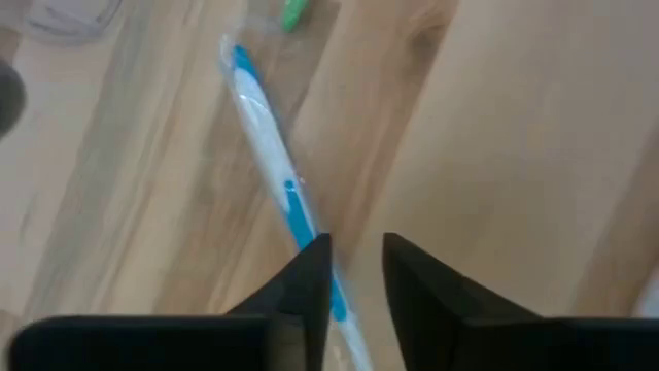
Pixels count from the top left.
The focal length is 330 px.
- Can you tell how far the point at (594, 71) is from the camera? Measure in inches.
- 5.0 inches.
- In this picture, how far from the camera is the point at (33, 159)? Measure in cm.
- 14.9 centimetres.
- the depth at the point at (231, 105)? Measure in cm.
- 13.9 centimetres.
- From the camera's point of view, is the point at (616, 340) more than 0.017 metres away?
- Yep.
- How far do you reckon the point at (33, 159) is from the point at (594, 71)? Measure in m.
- 0.238 metres.
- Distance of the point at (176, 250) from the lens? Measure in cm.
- 14.5 centimetres.
